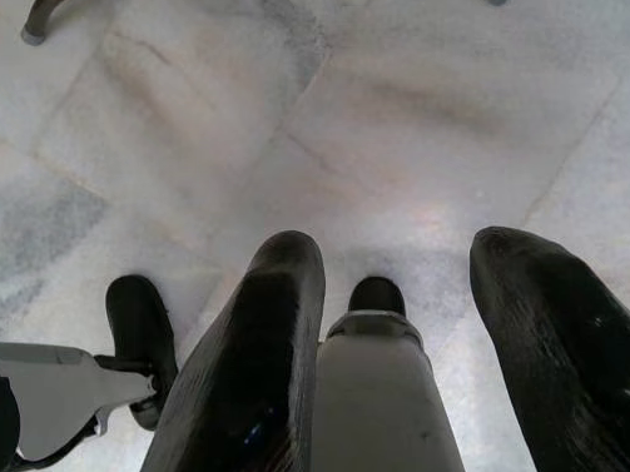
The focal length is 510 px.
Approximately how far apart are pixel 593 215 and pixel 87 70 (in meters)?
0.698

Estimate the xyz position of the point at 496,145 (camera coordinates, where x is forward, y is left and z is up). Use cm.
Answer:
(63.0, -23.3, 11.5)

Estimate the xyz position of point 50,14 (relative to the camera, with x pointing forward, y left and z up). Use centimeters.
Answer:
(64.9, 33.4, 28.1)

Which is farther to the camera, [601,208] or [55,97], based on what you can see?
[55,97]

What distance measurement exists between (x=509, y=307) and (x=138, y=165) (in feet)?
2.200

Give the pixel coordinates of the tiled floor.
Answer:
(357,105)

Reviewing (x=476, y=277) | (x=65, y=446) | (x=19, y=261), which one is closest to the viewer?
(x=476, y=277)

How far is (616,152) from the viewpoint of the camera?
61.4cm

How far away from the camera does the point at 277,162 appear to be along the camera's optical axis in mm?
663

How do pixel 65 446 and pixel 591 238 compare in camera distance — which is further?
pixel 591 238

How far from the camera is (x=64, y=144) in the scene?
0.703 metres

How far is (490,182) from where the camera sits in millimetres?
629

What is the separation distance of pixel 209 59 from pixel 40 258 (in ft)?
1.144

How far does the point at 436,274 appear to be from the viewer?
2.078 ft

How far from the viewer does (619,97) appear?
0.615 metres

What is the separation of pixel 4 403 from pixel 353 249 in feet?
1.318

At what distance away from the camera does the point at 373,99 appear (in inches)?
25.59

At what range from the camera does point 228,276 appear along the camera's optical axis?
0.665 meters
